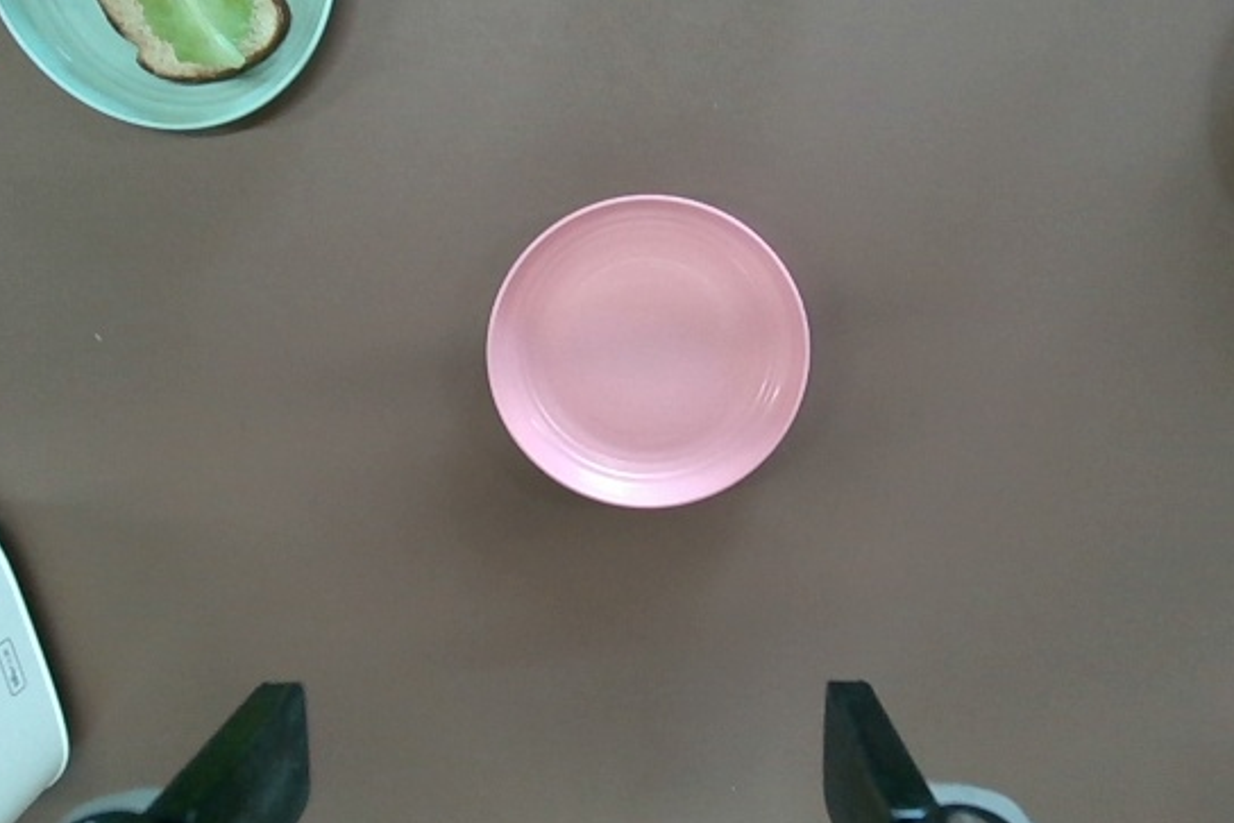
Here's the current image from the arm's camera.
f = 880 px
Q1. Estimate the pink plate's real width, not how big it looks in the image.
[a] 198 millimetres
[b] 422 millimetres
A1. [a] 198 millimetres

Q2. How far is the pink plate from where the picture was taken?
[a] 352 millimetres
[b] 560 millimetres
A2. [b] 560 millimetres

